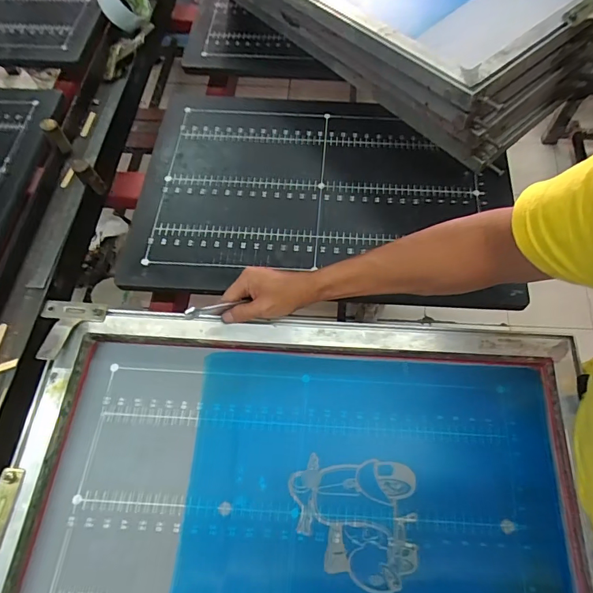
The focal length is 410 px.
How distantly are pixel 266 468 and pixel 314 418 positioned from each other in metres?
0.083

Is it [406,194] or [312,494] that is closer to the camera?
[312,494]

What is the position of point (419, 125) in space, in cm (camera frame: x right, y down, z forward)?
(20.7, -28.3, 69.0)

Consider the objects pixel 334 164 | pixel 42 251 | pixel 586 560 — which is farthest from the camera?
pixel 334 164

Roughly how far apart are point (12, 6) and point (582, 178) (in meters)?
1.215

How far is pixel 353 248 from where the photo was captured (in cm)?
62.1

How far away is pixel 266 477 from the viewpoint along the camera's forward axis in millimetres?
475

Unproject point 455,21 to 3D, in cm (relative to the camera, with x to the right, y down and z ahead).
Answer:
(26.4, -44.8, 68.6)

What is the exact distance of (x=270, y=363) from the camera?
54.8cm

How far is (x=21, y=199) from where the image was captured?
0.743 meters

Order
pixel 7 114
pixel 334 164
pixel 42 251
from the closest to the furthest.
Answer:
pixel 42 251 → pixel 334 164 → pixel 7 114

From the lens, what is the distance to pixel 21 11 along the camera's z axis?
100.3cm

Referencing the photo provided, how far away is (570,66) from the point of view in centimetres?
65.3

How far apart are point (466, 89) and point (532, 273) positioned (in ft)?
0.849

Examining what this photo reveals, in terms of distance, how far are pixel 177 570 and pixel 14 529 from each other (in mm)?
180

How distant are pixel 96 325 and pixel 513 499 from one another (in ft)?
1.845

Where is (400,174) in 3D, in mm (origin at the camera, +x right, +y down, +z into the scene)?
(183, -210, 718)

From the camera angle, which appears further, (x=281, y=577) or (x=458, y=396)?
(x=458, y=396)

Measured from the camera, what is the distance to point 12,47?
90.8 cm

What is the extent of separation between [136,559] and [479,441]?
0.416 m

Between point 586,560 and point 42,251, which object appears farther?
point 42,251

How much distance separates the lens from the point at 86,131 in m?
0.789

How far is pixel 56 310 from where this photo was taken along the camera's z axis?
577 mm
